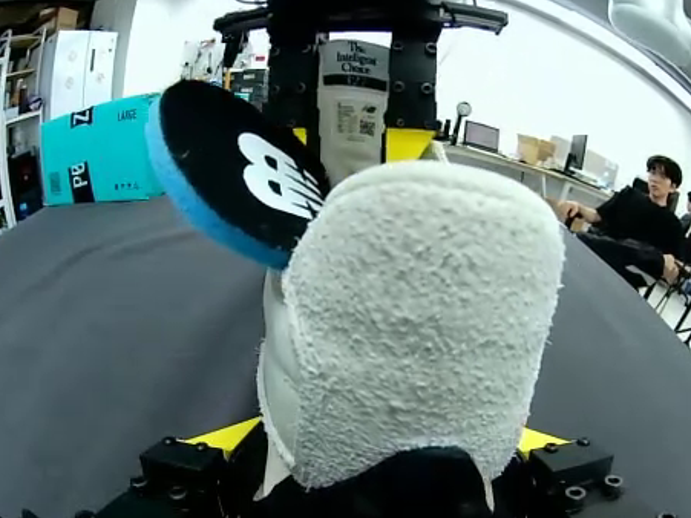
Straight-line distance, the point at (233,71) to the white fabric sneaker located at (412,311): 122.9in.
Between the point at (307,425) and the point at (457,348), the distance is 1.4in.
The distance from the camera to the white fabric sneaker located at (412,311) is 2.3in.
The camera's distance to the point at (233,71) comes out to 96.2in.
